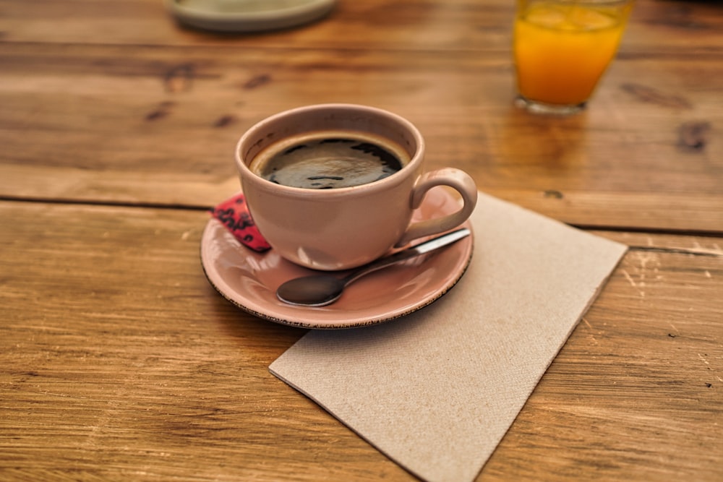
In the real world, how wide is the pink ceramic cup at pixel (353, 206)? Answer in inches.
Just about 3.2 in.
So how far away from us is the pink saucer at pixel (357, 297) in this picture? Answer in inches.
15.7 in.
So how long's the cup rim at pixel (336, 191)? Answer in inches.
Estimated 3.7 in.
